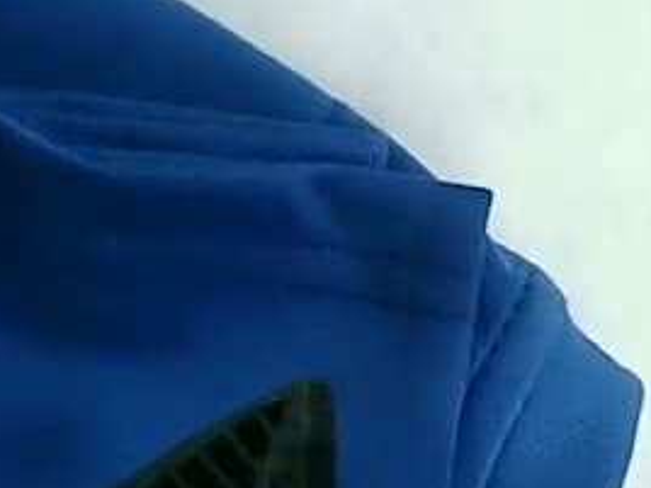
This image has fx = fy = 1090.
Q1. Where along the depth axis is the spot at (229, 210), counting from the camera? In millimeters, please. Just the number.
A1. 139

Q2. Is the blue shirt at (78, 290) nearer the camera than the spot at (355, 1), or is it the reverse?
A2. blue shirt at (78, 290)

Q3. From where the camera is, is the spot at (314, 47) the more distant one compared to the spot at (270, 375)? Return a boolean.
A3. True

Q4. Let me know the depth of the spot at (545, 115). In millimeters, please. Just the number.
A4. 176

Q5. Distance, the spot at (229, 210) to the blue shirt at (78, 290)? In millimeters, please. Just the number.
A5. 22

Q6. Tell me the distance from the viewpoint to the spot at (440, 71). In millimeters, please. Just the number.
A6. 173

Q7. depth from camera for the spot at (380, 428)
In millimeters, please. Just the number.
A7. 137

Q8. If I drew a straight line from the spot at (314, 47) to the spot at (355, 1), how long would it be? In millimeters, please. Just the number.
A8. 10

